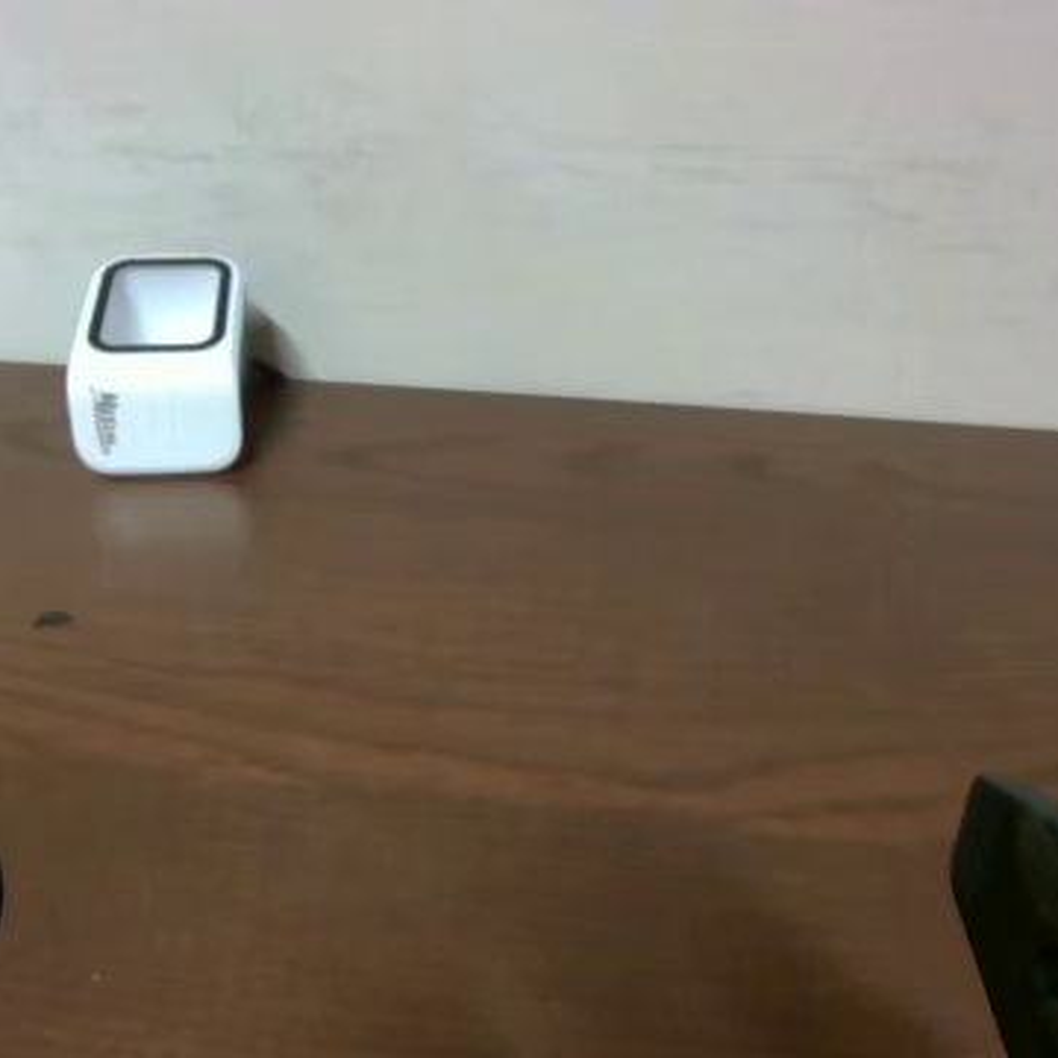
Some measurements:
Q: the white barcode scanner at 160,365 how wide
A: Something like 8.7 cm.
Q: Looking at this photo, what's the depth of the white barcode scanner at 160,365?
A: It's about 47.7 cm away.
